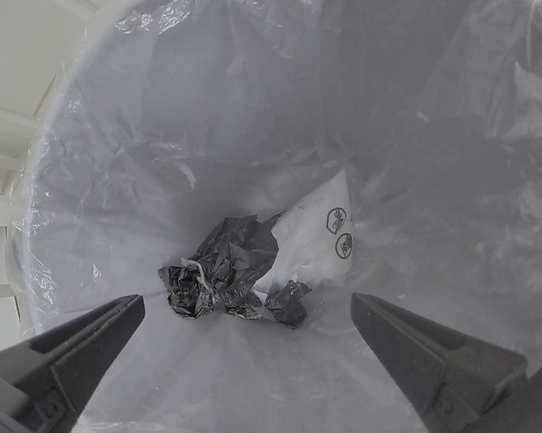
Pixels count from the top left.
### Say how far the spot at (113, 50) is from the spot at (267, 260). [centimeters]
15.8 centimeters.

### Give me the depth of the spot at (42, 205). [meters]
0.081 meters.

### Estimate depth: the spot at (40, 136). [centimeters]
6.8 centimeters.

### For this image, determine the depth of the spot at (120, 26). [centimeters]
5.9 centimeters.

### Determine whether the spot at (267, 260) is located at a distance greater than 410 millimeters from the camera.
No.

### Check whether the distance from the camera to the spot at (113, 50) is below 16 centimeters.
Yes.

